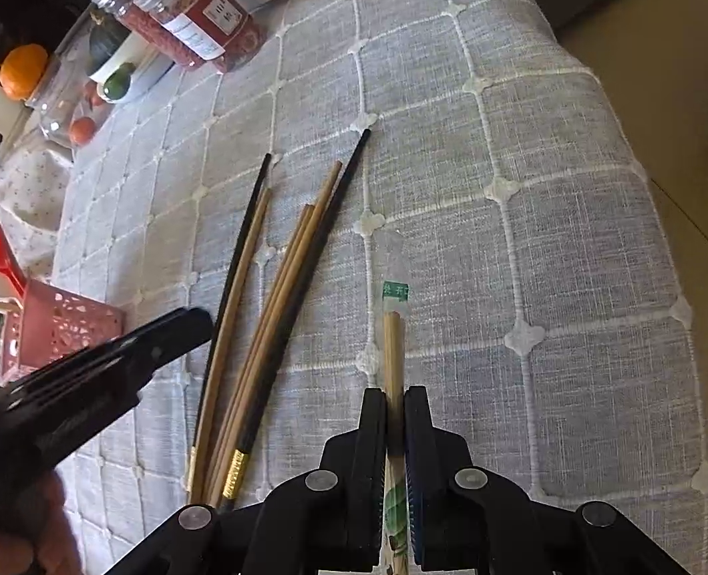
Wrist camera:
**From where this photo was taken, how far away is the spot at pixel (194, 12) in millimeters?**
256

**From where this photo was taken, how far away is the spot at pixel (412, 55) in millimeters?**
227

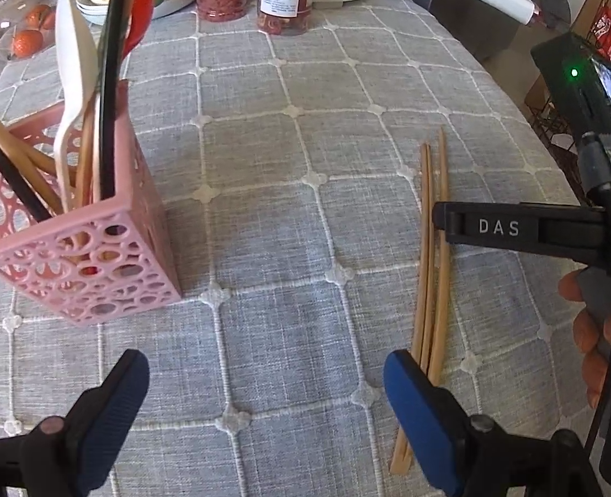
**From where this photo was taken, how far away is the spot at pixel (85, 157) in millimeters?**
120

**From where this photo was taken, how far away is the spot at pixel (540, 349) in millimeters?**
189

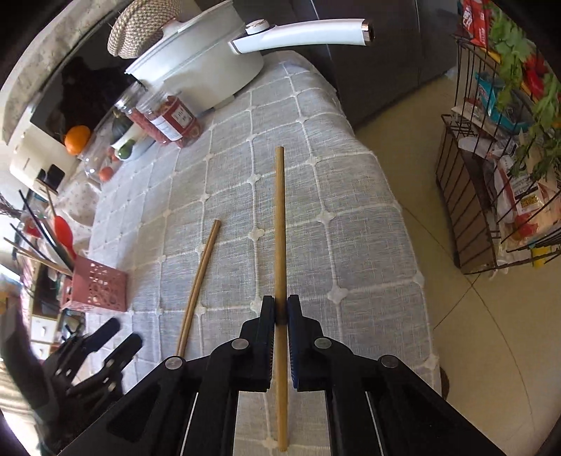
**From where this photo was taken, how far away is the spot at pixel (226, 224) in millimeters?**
232

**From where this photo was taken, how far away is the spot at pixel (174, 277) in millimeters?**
239

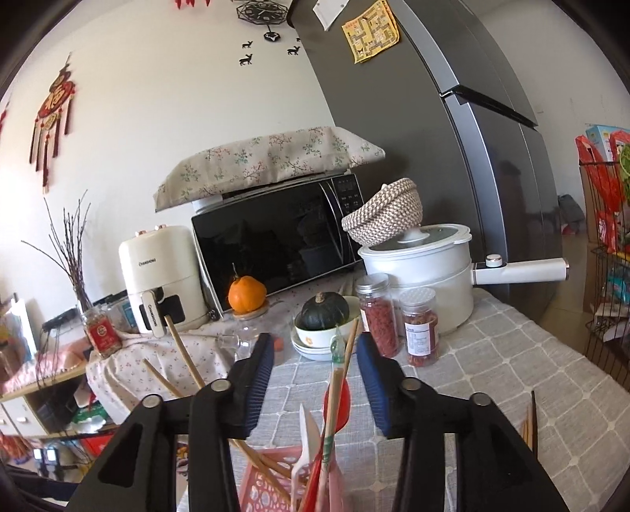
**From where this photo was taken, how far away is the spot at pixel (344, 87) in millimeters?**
714

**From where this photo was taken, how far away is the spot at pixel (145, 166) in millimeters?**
669

